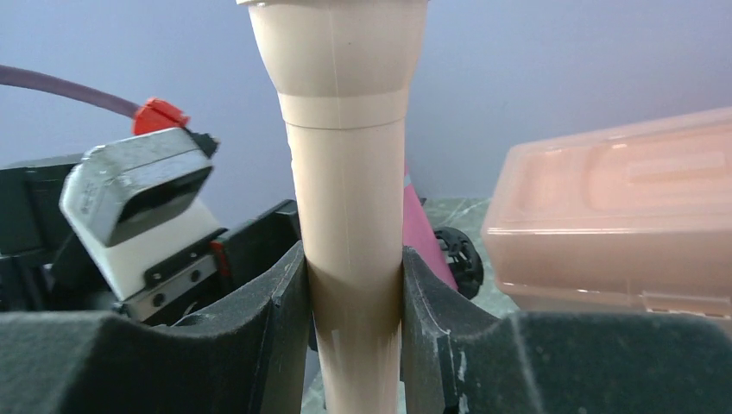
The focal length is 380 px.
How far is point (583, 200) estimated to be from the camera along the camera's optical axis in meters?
0.43

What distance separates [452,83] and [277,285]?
0.66 meters

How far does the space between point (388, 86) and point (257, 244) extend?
0.14 m

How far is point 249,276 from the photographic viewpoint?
0.660 feet

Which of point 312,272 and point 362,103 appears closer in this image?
point 362,103

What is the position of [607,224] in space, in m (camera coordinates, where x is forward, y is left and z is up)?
(0.392, -0.247, -0.020)

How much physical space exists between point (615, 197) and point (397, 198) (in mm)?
396

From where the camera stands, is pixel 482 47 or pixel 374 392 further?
pixel 482 47

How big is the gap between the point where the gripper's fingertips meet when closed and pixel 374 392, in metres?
0.05

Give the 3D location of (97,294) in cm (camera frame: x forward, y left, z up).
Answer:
(20.6, 15.3, -5.0)

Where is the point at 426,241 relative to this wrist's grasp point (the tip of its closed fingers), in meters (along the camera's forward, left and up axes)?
(0.223, -0.059, -0.017)

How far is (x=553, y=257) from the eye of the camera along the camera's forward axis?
44.5 centimetres

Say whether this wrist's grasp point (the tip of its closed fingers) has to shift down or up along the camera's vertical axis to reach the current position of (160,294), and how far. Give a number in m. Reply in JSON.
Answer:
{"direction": "down", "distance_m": 0.022}

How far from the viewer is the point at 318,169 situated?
0.330 ft

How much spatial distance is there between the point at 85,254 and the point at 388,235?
0.596 feet

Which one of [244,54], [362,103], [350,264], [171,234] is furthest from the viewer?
[244,54]

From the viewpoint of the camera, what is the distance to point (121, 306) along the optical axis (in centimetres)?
16.3

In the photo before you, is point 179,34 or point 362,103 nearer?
point 362,103

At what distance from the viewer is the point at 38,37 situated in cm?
45.3

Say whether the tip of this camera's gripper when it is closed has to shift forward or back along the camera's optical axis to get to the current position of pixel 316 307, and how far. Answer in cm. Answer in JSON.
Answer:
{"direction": "back", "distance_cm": 2.1}

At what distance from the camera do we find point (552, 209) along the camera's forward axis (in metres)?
0.44

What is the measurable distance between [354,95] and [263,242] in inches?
5.56

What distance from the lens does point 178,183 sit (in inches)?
6.07

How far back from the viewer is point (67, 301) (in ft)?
0.68

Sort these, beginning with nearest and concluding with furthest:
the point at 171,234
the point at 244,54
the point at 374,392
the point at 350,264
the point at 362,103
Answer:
the point at 362,103
the point at 350,264
the point at 374,392
the point at 171,234
the point at 244,54

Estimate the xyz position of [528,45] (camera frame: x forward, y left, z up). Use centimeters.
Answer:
(56.6, -23.7, 24.4)

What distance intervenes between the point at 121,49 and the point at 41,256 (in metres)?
0.45
